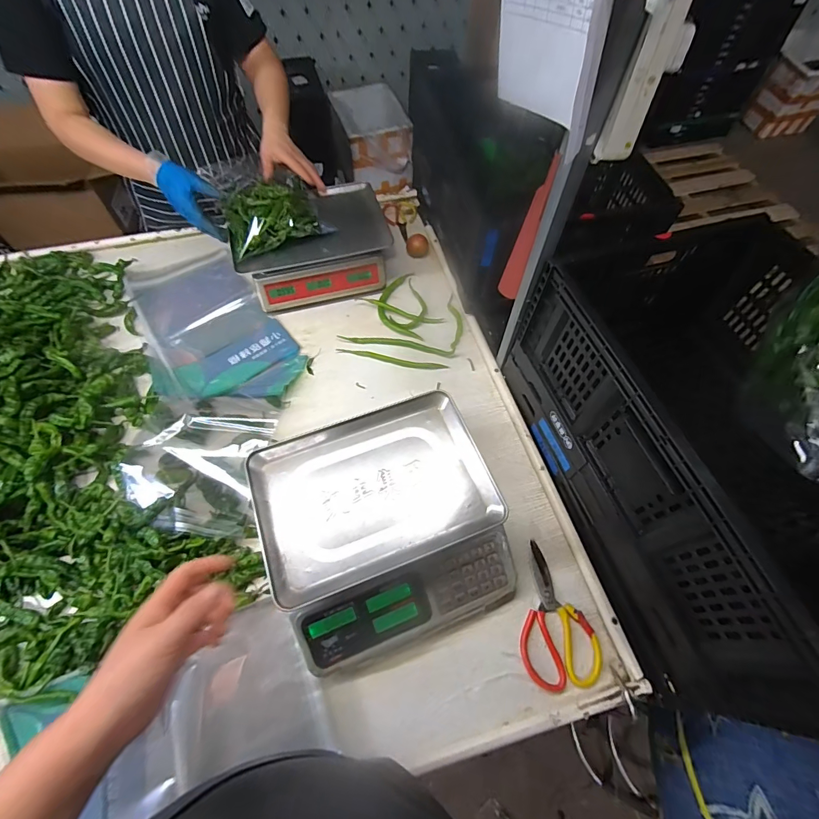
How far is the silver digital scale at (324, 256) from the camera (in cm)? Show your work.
Endpoints: (237, 271), (381, 208)
Physical span: about 36.9 cm
Span in pixels = sqrt((381 - 237)^2 + (271 - 208)^2) = 157 px
Focal length: about 410 px
Depth = focal length * physical span / span in pixels = 410 * 36.9 / 157 = 96.4 cm
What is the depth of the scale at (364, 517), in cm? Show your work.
Endpoints: (266, 573), (501, 493)
Physical span: about 38.3 cm
Span in pixels = sqrt((501 - 266)^2 + (573 - 493)^2) = 248 px
Depth = focal length * physical span / span in pixels = 410 * 38.3 / 248 = 63.3 cm
